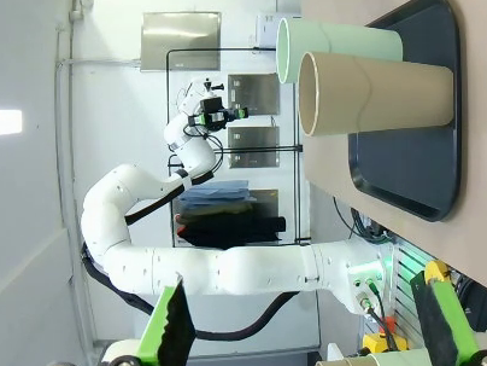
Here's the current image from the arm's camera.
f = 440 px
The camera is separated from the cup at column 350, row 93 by 0.40 m.
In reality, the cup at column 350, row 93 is 0.07 m wide.
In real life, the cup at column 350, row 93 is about 0.16 m long.
